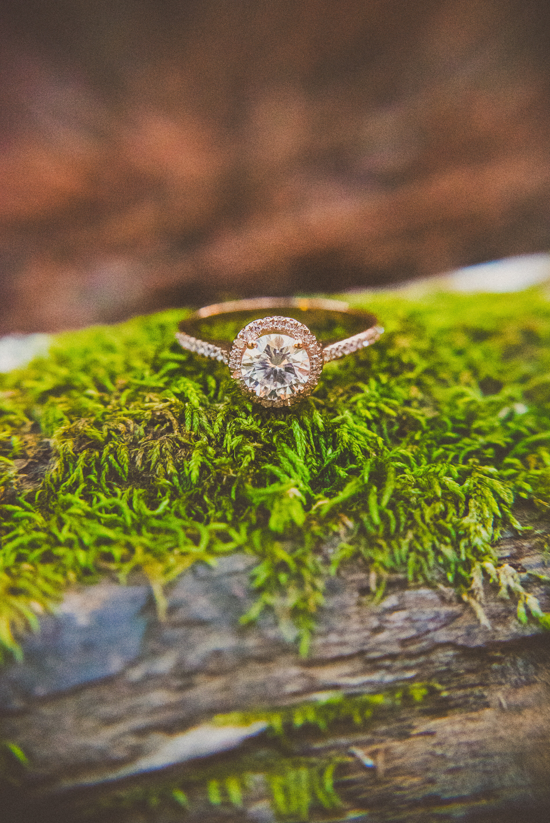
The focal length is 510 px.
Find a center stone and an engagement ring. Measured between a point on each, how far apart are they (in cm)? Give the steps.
Center stone: at (275, 366), depth ≈ 4.3 cm
Engagement ring: at (277, 342), depth ≈ 4.5 cm
Offset across the image ≈ 0.2 cm
Depth offset = 4.5 - 4.3 = 0.2 cm
Total distance = sqrt(offset across the image^2 + depth offset^2) = sqrt(0.2^2 + 0.2^2) = 0.3 cm
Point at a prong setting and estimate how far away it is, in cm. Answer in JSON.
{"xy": [290, 362], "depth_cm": 4.4}
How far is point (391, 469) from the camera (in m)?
0.04
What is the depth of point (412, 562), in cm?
3.6
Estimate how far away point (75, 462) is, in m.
0.04
